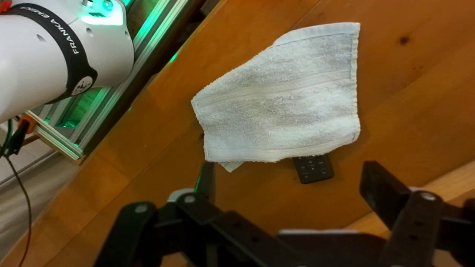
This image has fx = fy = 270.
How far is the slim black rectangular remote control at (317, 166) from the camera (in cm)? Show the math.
Physical size ~ 5.0 cm
Opposite edges: (297, 171), (331, 163)
Size in the image = sqrt((331 - 297)**2 + (171 - 163)**2) = 35 px
Distance from the camera = focal length * physical size / size in the image = 270 * 5.0 / 35 = 38.6 cm
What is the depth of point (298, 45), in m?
0.319
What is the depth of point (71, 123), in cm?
60.1
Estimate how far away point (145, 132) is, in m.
0.446
